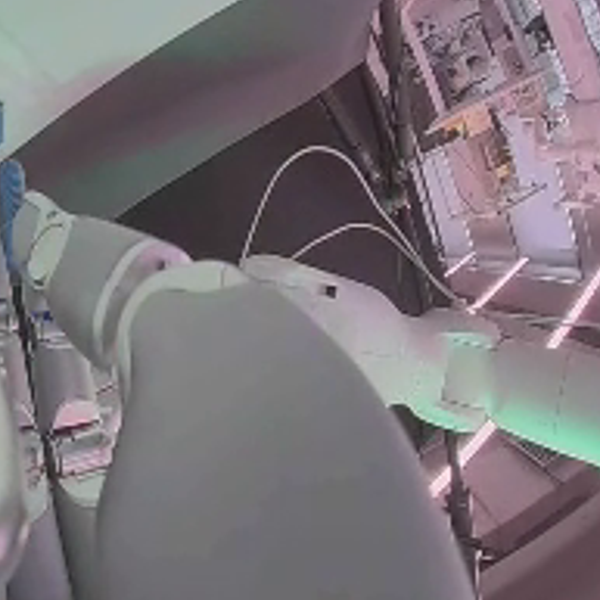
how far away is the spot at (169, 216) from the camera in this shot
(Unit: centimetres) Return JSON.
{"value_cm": 69.2}
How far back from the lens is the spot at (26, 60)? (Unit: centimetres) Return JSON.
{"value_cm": 17.9}
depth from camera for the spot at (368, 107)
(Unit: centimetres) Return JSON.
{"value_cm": 81.9}
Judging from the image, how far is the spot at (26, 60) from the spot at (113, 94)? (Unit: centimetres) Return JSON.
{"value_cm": 12.0}
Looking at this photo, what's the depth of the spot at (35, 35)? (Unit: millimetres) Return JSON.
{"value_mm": 168}
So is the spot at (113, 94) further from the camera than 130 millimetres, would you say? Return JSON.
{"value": true}
